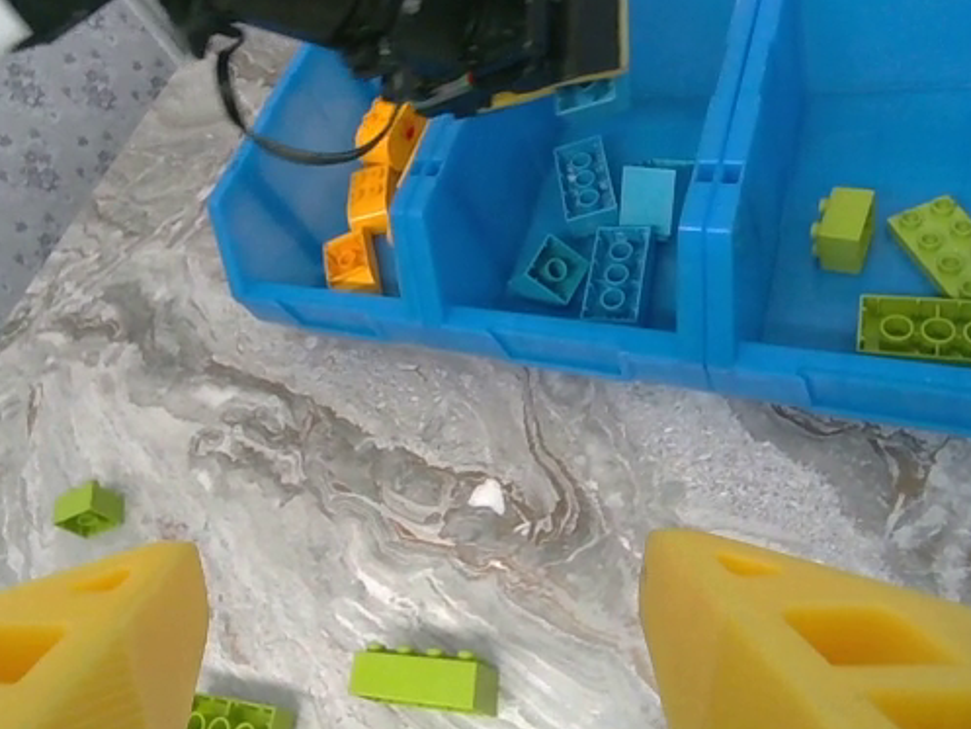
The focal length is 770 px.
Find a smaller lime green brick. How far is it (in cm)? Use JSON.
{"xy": [399, 677], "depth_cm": 35.1}
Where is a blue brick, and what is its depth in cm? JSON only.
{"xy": [591, 204], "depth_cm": 46.5}
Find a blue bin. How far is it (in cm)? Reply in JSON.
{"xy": [889, 71], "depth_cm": 43.6}
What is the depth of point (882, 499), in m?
0.34
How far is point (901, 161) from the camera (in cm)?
42.1
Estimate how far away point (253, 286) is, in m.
0.51
